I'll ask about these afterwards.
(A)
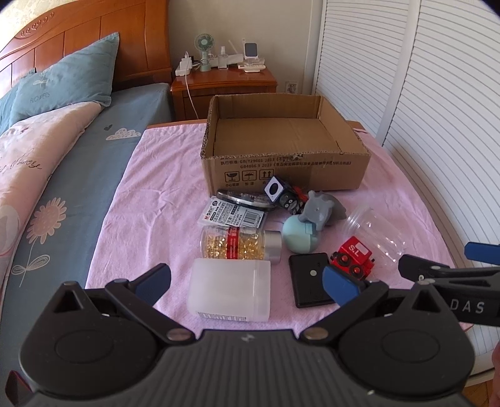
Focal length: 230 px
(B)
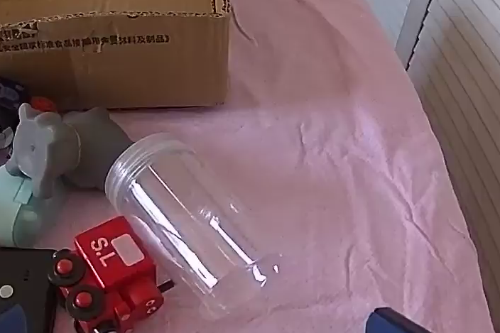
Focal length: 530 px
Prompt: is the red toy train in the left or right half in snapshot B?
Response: left

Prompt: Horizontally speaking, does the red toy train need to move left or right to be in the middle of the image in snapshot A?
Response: left

